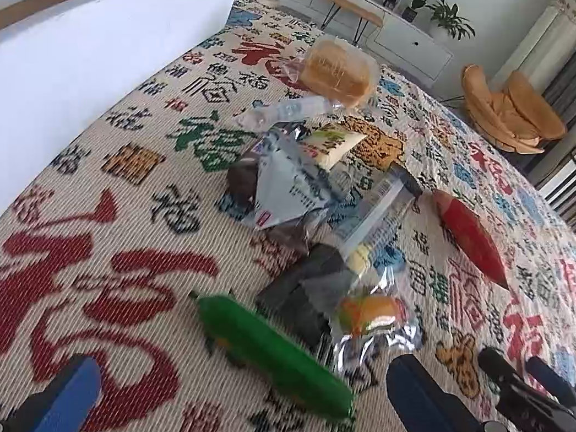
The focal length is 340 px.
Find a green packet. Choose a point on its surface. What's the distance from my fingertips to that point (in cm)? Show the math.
Where the fingertips would meet: at (241, 347), depth ≈ 13.1 cm
Green packet: at (273, 357), depth ≈ 16.4 cm
Forward = object depth - fingertip depth = 16.4 - 13.1 = 3.3 cm
Right of the fingertips ≈ 1.6 cm
Down from the fingertips ≈ 1.4 cm
Distance = √(forward² + right² + down²) = √(3.3² + 1.6² + 1.4²) = 3.9 cm
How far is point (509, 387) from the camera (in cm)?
17.6
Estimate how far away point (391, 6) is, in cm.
199.5
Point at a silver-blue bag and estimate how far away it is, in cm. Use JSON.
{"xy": [287, 189], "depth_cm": 19.8}
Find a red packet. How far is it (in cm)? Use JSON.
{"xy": [471, 238], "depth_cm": 26.9}
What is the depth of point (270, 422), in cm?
16.3
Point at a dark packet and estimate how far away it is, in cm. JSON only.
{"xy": [300, 291], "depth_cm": 19.9}
